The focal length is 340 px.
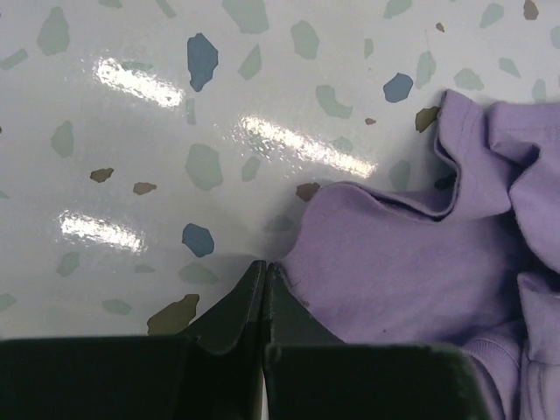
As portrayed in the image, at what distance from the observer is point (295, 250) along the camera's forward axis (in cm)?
15.1

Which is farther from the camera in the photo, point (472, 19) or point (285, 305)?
point (472, 19)

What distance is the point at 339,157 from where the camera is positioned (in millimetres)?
156

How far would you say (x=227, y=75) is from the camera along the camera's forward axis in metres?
0.14

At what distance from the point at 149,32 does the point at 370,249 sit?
0.13 meters

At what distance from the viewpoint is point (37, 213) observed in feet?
0.43

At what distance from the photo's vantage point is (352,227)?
15.7 cm

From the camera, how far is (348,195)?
15.1cm

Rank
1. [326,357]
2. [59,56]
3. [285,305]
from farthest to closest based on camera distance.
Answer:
[59,56] > [285,305] > [326,357]

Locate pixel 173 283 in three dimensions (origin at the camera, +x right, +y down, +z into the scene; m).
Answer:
(-0.048, 0.030, 0.147)

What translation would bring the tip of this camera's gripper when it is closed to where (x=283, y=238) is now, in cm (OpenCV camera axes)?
(0.7, -1.3, 0.7)

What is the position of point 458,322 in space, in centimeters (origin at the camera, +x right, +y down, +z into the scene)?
(9.0, 5.7, 17.6)

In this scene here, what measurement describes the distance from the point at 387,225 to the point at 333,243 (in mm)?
27

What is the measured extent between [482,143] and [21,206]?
0.20m

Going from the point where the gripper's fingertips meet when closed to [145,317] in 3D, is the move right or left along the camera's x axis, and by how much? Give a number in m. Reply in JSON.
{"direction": "left", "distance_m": 0.052}

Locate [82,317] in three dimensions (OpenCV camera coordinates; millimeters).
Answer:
(-85, 43, 141)

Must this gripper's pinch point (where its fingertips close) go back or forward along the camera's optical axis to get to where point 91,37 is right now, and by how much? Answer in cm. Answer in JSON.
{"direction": "back", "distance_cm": 2.2}

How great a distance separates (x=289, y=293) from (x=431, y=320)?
104 mm

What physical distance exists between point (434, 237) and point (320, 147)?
7.2 centimetres

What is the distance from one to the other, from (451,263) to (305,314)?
11.3 centimetres

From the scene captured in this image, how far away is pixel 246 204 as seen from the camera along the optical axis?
0.15 metres

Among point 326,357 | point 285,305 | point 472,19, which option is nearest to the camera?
point 326,357

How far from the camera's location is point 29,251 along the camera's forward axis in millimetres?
132

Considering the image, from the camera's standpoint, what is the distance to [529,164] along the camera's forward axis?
16.3cm

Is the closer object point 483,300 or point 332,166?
point 332,166

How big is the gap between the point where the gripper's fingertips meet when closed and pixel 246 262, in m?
0.01

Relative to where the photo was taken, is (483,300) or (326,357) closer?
(326,357)
